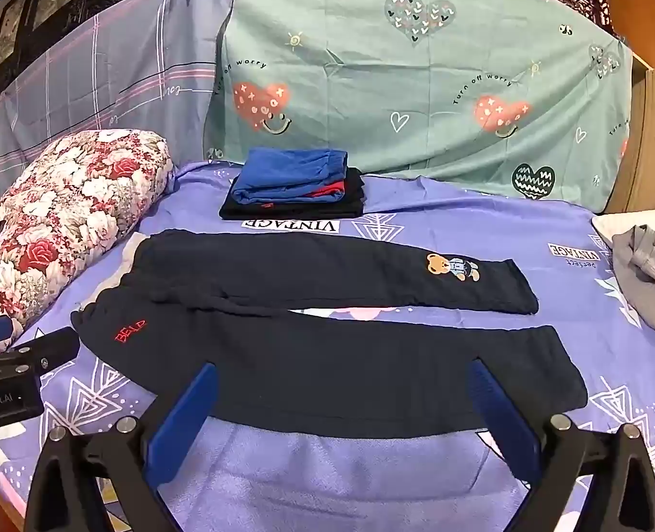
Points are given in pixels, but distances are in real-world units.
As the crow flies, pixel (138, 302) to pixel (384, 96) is 63.5 centimeters.
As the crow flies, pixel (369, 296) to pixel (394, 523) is 27.3 centimeters.
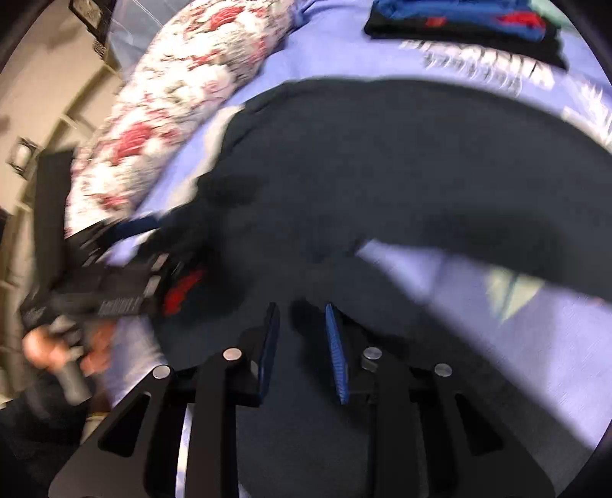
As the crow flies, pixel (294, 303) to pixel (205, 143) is 26.7 centimeters.
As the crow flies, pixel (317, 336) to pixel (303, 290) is 2.9 centimeters.
